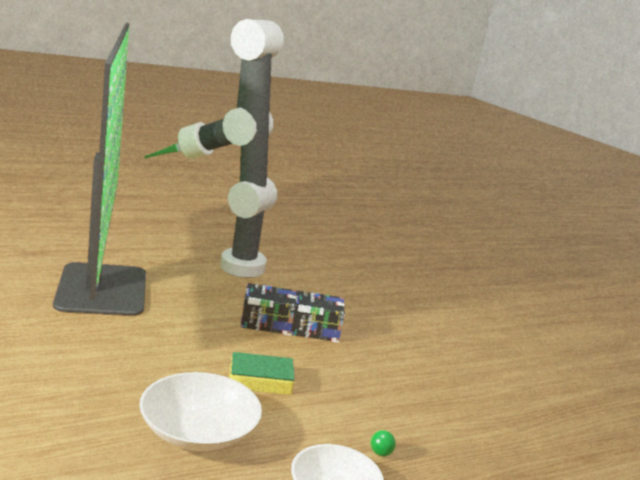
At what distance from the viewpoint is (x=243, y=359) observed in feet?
4.023

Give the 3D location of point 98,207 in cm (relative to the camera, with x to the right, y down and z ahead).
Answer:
(-33.7, -4.9, 108.0)

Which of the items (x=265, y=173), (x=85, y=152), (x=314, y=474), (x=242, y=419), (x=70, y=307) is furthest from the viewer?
(x=85, y=152)

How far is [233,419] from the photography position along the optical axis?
43.25 inches

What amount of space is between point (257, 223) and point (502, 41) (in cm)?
418.1

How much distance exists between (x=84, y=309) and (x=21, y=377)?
0.237 meters

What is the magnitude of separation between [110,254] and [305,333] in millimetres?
522

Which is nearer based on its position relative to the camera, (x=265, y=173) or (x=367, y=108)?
(x=265, y=173)

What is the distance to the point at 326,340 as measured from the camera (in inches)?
55.48

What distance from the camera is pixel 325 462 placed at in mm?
1035

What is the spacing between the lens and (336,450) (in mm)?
1044

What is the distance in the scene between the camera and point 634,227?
8.675 feet

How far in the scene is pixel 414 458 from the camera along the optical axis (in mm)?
1101

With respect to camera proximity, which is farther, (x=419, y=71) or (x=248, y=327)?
(x=419, y=71)

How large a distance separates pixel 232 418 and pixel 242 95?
2.385ft

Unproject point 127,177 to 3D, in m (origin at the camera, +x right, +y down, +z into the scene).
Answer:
(-0.589, -0.191, 2.173)

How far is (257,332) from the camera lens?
4.573 ft
